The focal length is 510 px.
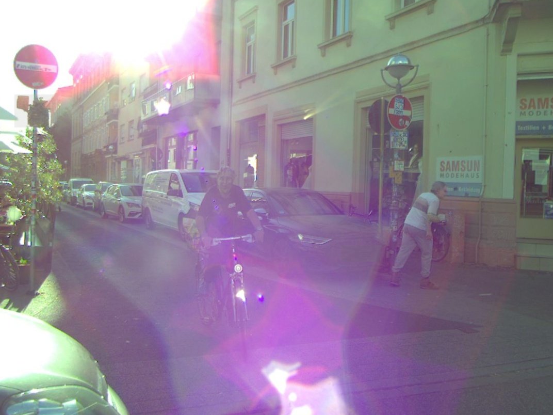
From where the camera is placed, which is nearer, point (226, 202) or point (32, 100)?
point (226, 202)

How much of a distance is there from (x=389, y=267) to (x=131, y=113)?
100 feet

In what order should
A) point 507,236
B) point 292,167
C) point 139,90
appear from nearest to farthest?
1. point 507,236
2. point 292,167
3. point 139,90

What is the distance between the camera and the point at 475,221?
10598 millimetres

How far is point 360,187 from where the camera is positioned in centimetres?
1400

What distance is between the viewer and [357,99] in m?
13.8

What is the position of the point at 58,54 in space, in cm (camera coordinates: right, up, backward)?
(-296, 199, -650)

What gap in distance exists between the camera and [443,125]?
11.3 metres

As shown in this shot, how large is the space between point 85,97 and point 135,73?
23.0 meters

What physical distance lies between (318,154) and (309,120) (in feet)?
3.81

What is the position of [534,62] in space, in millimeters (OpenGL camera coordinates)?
(4839, 2656, -10288)

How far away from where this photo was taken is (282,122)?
57.3ft

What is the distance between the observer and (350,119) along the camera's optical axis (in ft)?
45.8

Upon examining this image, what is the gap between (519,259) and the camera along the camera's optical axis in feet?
33.4

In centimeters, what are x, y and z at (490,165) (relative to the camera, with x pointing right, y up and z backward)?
(406, 79, -1041)

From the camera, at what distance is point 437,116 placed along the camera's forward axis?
1146 cm

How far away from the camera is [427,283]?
827 cm

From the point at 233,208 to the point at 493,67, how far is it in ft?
24.4

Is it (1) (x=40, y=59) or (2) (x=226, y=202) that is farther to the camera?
(1) (x=40, y=59)

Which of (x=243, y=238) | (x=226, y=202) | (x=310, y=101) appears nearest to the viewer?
(x=243, y=238)

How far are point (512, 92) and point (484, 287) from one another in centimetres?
470

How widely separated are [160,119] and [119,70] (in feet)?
44.6

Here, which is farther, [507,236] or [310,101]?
[310,101]
